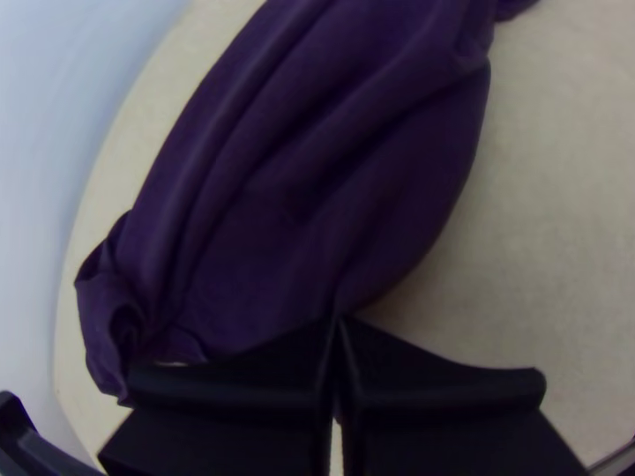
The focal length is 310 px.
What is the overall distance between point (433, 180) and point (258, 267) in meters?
0.094

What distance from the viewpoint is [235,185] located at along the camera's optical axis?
14.7cm

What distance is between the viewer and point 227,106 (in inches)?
5.48

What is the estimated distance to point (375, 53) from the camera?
0.126 meters

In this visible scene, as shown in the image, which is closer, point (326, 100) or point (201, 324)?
point (326, 100)

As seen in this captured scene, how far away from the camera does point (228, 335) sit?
155mm

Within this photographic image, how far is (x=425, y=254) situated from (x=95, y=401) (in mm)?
370

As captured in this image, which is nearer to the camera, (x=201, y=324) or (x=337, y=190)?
(x=337, y=190)

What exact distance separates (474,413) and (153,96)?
0.359 m

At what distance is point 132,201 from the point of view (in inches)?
9.62

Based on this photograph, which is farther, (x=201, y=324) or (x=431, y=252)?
(x=201, y=324)

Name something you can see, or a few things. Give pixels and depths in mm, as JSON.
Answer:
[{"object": "cloth", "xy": [312, 175], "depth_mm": 140}]

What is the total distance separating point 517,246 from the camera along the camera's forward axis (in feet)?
0.395

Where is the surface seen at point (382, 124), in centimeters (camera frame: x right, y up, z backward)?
(2.9, 5.2, -13.0)

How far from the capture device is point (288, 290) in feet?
0.472

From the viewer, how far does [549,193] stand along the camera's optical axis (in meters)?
0.117

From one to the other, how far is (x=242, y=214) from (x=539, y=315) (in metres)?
0.153

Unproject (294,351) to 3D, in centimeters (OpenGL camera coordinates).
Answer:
(-0.5, -2.5, -6.3)
